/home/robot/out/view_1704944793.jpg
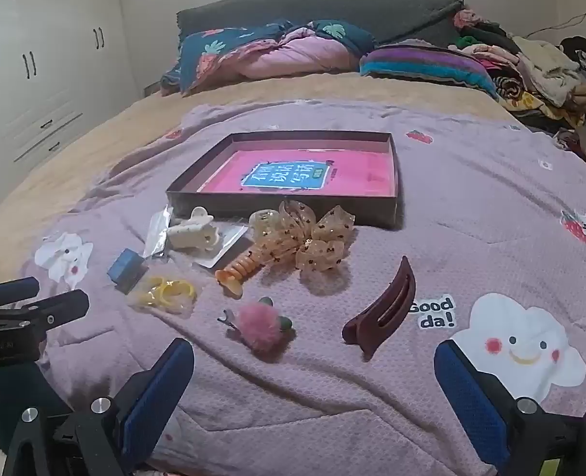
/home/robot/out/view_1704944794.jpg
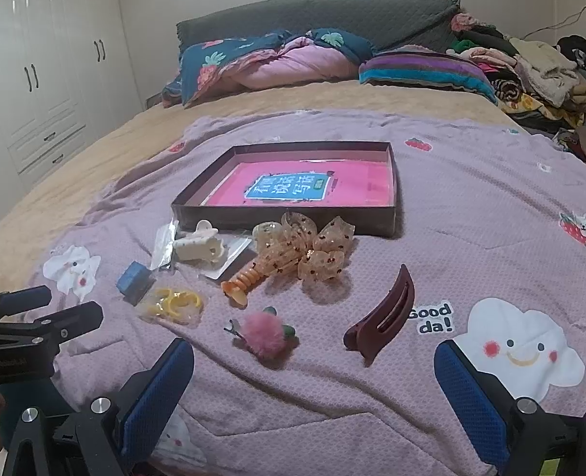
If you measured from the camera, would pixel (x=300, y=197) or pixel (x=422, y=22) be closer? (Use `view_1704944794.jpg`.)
pixel (x=300, y=197)
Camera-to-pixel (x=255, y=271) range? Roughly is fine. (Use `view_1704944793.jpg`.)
30 cm
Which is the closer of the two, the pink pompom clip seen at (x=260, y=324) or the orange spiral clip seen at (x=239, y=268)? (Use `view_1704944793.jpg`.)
the pink pompom clip
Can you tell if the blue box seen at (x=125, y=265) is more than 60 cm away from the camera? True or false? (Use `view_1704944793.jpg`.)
false
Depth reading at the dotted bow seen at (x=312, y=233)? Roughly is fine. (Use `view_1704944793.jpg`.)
30 cm
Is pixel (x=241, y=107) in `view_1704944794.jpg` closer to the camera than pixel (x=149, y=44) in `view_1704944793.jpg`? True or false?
true
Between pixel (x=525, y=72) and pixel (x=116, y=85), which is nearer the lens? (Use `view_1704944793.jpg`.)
pixel (x=525, y=72)
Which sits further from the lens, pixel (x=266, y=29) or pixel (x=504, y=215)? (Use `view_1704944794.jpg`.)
pixel (x=266, y=29)
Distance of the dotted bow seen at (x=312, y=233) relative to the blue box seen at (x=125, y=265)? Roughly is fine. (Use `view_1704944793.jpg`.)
22 cm
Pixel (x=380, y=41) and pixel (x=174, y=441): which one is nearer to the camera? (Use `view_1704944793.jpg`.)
pixel (x=174, y=441)
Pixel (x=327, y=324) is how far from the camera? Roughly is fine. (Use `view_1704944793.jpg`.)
24 cm
